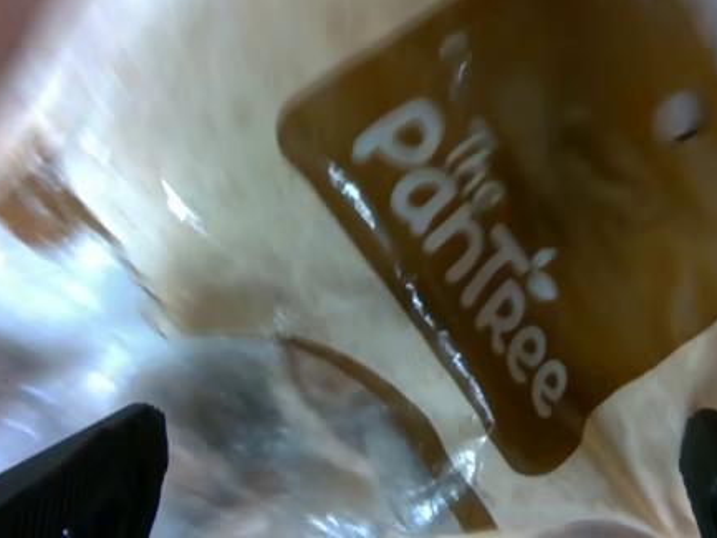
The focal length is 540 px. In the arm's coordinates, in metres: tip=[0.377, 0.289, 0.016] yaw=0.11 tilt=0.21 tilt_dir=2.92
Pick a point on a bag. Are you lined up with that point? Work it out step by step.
Bag: pixel (398, 273)
Where the gripper would land: (441, 383)
Offset right in the image: about -0.009 m
Offset up in the image: about 0.023 m
Image right, in the arm's axes = (cos(yaw), sin(yaw)) = (cos(0.11), sin(0.11)) = (0.994, 0.110)
Image up, in the arm's axes = (-sin(yaw), cos(yaw)) = (-0.110, 0.994)
Move = offset right * image right + offset up * image up = -0.009 * (0.994, 0.110) + 0.023 * (-0.110, 0.994) = (-0.011, 0.022) m
Goal = tip + move = (0.377, 0.289) + (-0.011, 0.022) = (0.366, 0.311) m
Distance to move = sqrt((-0.011)^2 + 0.022^2) = 0.025 m
Lined up (within 0.02 m)? 0.025 >= 0.02, so no
